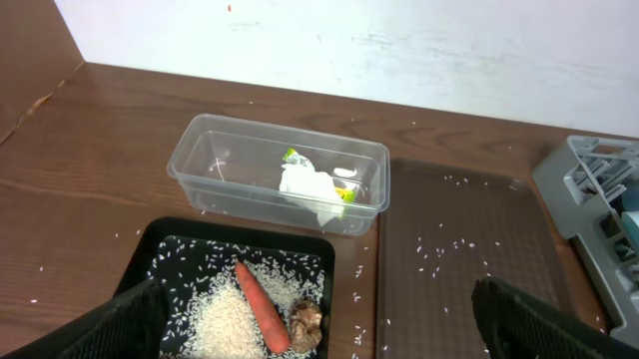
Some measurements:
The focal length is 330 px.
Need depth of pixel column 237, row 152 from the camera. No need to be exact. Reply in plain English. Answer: That's 57 centimeters.
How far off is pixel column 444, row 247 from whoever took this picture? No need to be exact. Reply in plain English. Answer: Somewhere near 53 centimeters.
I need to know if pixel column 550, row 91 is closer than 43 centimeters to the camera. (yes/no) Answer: no
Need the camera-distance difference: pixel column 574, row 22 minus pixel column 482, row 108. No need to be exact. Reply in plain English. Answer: Just about -16 centimeters.
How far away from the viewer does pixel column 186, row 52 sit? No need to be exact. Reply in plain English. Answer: It's 69 centimeters away.
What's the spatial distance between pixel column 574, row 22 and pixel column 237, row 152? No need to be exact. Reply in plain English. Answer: Estimated: 65 centimeters.
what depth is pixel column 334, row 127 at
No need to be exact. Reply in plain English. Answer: I'd estimate 68 centimeters.
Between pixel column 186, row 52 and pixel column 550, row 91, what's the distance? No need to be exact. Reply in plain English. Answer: About 79 centimeters.
